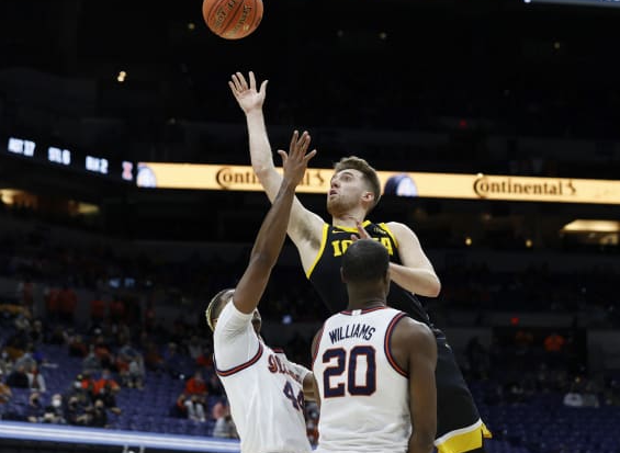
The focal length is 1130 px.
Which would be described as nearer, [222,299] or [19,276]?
[222,299]

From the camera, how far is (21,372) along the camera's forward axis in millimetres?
18709

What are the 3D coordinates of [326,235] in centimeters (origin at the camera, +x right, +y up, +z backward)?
(8, -4, -566)

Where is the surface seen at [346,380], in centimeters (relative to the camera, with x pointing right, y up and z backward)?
(15, -62, -451)

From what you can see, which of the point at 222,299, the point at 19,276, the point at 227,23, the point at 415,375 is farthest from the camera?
the point at 19,276

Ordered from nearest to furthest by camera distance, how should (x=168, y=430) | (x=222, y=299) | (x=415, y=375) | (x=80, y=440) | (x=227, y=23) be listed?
(x=415, y=375)
(x=222, y=299)
(x=227, y=23)
(x=80, y=440)
(x=168, y=430)

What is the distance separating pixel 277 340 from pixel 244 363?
23.7 metres

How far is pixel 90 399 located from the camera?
61.9ft

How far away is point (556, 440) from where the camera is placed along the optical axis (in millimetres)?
23926

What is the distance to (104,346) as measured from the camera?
2312cm

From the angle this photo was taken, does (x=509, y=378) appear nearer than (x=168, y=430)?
No

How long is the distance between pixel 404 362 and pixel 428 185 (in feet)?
82.4

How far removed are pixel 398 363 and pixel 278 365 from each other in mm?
1145

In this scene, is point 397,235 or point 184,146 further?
point 184,146

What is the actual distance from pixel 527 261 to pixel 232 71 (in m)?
10.8

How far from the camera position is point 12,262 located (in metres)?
26.4

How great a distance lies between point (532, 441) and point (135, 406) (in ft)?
28.4

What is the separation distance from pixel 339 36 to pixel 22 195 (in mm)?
11720

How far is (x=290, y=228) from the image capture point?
5.69m

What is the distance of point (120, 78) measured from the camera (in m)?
34.6

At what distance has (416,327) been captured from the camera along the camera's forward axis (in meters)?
4.49

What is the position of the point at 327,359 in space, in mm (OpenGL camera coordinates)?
(72, -545, -4614)

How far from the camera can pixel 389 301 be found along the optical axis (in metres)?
5.67
